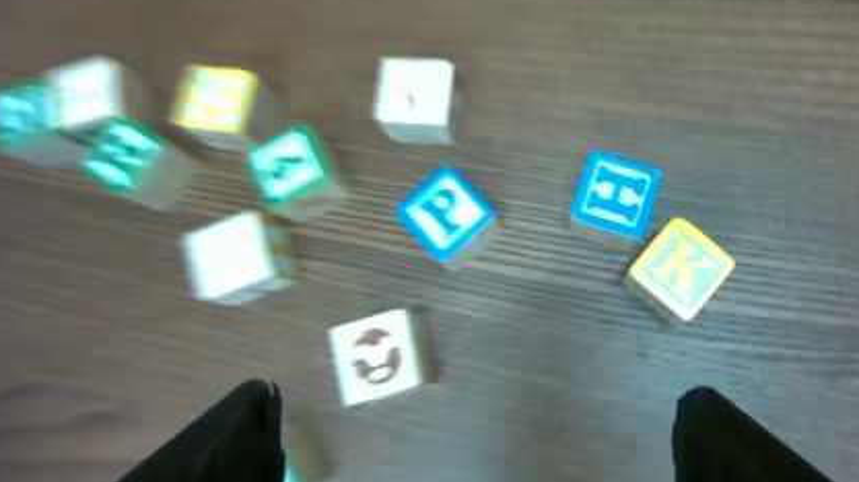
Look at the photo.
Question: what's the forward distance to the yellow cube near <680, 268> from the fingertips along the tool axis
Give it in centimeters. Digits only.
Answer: 14.6

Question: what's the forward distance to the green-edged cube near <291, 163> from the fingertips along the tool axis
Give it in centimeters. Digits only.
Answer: 18.9

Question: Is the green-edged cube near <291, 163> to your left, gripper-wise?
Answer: yes

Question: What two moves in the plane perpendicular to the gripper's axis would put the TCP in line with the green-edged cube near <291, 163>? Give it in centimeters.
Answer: 9.0 left, 4.3 down

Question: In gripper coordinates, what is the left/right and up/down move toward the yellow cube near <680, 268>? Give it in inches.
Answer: 2.7 right, 2.7 down

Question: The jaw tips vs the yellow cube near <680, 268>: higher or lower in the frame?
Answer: lower

